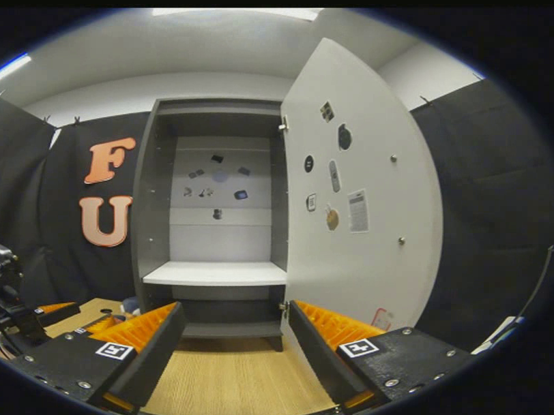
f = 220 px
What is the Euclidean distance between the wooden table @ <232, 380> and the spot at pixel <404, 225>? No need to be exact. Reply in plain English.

distance from the wooden table @ <232, 380> to the spot at pixel <404, 225> is roughly 52 cm

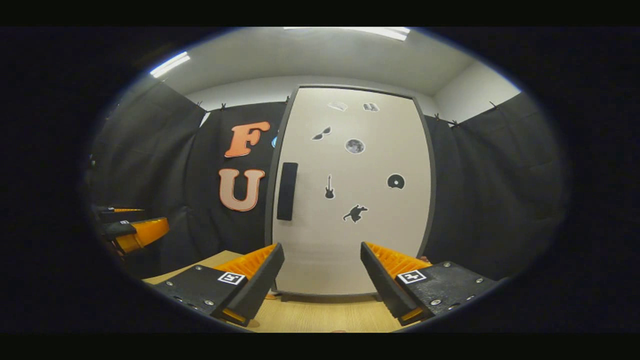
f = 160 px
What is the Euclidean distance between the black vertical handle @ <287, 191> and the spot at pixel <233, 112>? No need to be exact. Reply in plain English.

distance from the black vertical handle @ <287, 191> to the spot at pixel <233, 112> is roughly 106 cm

